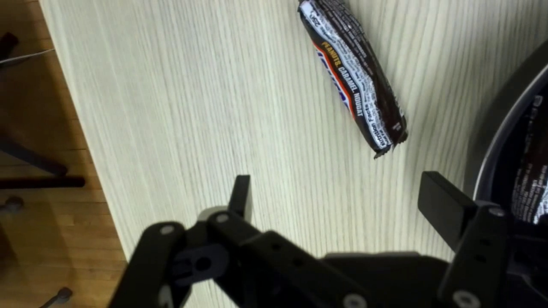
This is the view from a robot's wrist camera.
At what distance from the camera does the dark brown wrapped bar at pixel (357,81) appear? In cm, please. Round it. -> 22
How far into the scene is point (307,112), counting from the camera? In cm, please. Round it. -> 25
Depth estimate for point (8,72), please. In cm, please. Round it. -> 117
